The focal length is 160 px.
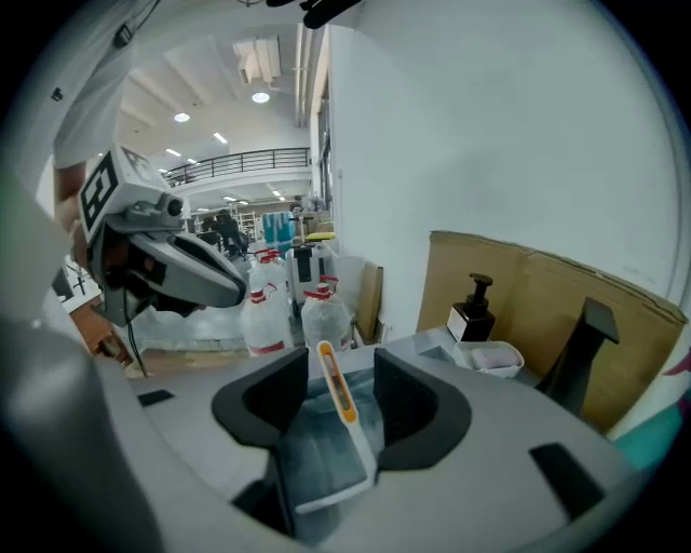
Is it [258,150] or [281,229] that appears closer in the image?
[281,229]

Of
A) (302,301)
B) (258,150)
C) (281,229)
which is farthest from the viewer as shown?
(258,150)

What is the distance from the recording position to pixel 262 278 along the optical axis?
1064 mm

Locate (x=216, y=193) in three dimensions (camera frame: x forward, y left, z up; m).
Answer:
(4.534, 4.505, 2.781)

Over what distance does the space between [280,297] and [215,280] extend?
87.5 centimetres

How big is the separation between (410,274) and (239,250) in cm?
365.7

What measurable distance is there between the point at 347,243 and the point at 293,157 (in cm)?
552.4

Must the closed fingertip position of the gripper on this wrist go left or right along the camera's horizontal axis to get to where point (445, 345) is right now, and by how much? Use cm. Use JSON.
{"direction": "right", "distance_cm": 20.9}

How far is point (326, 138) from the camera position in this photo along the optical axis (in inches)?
122.18

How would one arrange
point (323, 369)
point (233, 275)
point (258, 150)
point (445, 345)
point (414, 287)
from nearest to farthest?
point (233, 275), point (323, 369), point (445, 345), point (414, 287), point (258, 150)

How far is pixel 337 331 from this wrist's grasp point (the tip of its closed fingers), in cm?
71.6

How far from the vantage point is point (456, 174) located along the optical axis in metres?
0.354

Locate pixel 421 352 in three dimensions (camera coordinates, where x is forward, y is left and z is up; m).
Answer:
(0.272, -0.146, -0.151)

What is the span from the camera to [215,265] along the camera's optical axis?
13.7 cm

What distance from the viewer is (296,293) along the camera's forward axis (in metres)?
1.191

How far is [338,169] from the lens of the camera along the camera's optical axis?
1581 mm

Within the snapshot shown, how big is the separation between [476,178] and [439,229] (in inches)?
7.24

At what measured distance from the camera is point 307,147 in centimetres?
497.3

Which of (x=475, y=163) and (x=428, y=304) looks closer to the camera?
(x=475, y=163)

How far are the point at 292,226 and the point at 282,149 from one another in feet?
15.480

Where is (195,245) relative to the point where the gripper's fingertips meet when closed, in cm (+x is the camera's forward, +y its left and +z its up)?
(3.3, 15.4, 8.2)

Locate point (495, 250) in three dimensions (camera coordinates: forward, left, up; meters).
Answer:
(0.275, -0.325, 0.049)

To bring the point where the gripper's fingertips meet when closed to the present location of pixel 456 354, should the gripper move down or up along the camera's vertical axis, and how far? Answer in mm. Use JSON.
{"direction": "down", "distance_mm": 96}

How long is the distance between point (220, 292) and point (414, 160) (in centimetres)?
68.1

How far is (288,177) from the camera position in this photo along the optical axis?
512.6cm

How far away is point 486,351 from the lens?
216 millimetres

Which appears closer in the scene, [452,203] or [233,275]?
[233,275]
